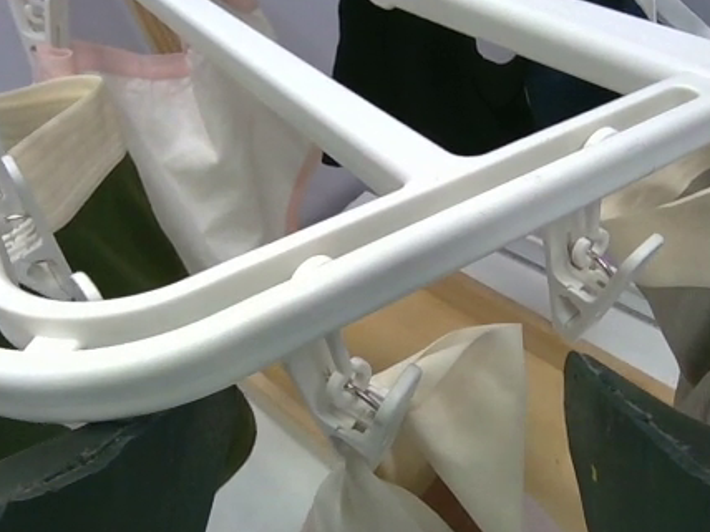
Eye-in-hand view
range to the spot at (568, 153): 14.8 centimetres
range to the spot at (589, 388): 12.0 centimetres
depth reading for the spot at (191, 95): 37.8 centimetres
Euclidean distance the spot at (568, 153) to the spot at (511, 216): 2.6 centimetres
